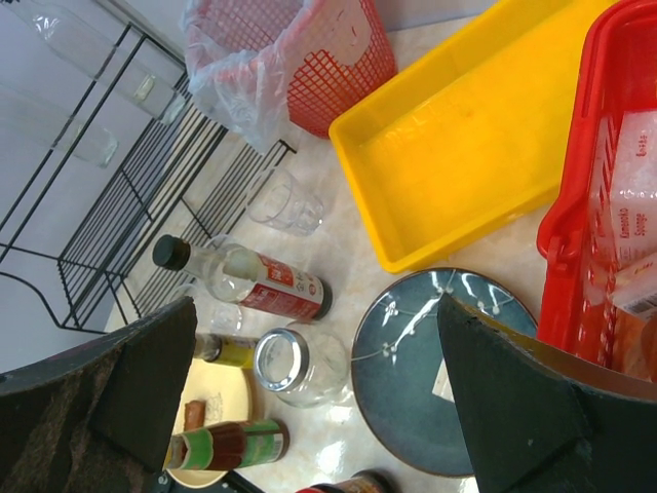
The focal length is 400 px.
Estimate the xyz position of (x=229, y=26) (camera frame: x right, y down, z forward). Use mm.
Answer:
(-140, -316, 563)

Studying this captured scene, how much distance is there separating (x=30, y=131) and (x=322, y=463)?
59.5cm

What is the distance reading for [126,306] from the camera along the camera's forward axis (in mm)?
798

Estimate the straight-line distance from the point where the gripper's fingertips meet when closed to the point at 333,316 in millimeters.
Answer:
402

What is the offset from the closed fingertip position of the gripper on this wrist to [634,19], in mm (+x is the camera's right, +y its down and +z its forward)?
(169, -144, 66)

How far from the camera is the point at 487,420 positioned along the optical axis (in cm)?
10.6

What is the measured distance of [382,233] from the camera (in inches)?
19.05

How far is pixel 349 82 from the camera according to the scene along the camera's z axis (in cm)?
52.4

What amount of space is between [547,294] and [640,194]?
111 millimetres

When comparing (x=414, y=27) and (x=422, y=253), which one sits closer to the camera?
(x=422, y=253)

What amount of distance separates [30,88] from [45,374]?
2.856ft

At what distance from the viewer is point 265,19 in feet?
1.921

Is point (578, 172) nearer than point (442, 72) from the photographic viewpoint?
Yes

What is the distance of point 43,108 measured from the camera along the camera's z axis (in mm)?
565

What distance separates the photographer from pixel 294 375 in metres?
0.431

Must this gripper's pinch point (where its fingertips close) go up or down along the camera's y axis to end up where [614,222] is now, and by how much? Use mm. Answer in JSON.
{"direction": "up", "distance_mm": 39}

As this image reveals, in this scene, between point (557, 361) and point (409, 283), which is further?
point (409, 283)

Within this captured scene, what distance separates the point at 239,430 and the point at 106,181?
2.112 ft

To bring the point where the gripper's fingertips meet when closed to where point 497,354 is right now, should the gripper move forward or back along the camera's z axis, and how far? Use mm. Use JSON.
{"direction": "back", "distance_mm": 50}

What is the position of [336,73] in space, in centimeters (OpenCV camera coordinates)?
(1.0, -21.8, 49.6)

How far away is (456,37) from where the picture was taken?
19.52 inches

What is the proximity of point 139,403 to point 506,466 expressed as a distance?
0.091m

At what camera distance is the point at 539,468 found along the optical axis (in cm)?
8.0

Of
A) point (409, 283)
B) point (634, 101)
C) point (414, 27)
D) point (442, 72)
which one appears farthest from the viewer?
point (414, 27)

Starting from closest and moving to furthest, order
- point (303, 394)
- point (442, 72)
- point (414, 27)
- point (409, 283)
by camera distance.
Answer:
point (303, 394) → point (409, 283) → point (442, 72) → point (414, 27)

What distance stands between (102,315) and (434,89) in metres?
0.786

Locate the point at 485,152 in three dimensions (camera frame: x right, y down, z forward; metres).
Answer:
(0.193, -0.120, 0.494)
